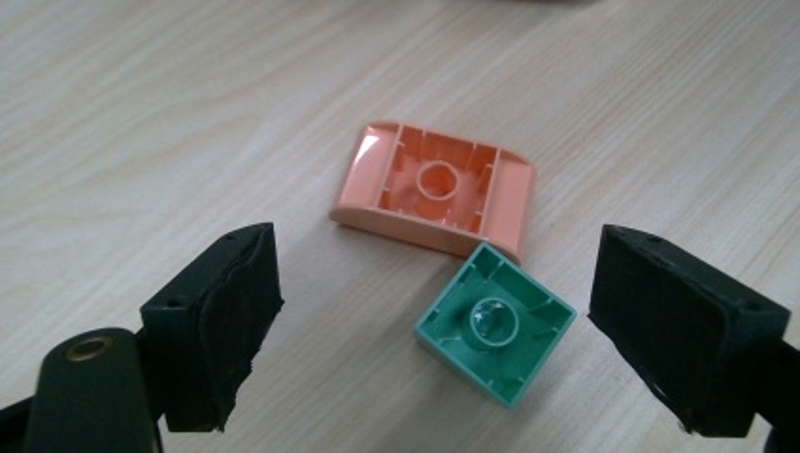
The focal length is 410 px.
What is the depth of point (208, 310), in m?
0.07
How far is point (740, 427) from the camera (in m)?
0.07
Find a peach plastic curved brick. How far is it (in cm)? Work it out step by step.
Location: (436, 193)
Edges: (349, 169), (527, 213)
Span in pixels = √((527 - 349)² + (213 - 169)²) = 183 px
Actual span ≈ 5.7 cm
Distance from the camera = focal length × actual span / span in pixels = 410 × 5.7 / 183 = 12.8 cm
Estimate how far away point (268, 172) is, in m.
0.15
